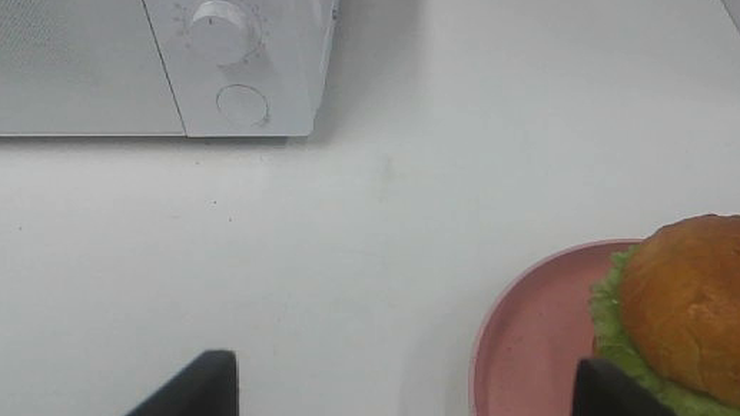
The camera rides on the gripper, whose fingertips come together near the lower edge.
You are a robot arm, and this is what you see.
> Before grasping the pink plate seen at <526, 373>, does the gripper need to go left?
Nope
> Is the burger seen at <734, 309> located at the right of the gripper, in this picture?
Yep
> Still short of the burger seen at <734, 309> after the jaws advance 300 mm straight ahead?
Nope
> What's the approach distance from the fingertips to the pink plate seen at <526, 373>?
Approx. 0.231 m
